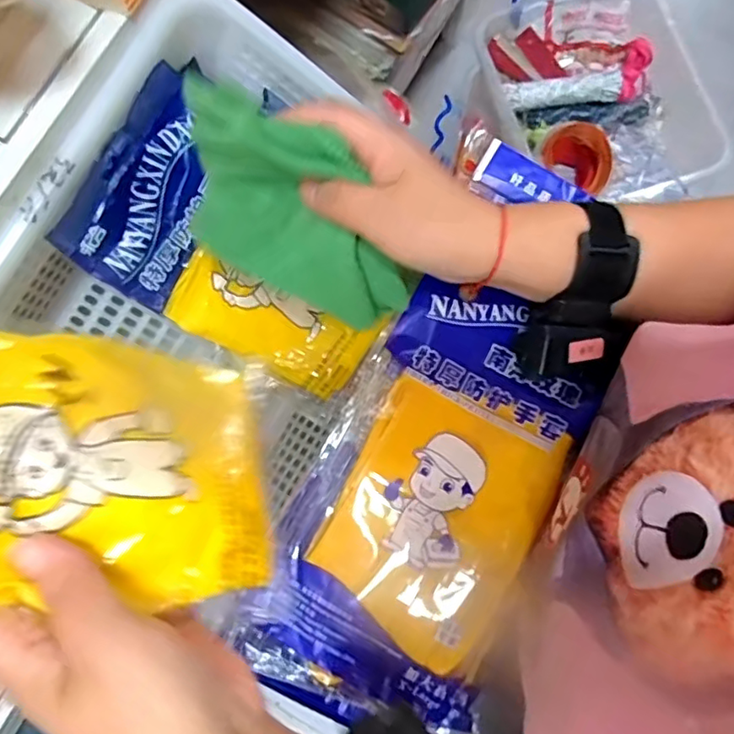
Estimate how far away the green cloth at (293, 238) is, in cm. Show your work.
Edges: (188, 72), (402, 311)
Real size ~ 17.8 cm
Size in the image = sqrt((402 - 188)**2 + (311 - 72)**2) = 321 px
Focal length ~ 590 px
Depth = focal length * real size / size in the image = 590 * 17.8 / 321 = 32.7 cm
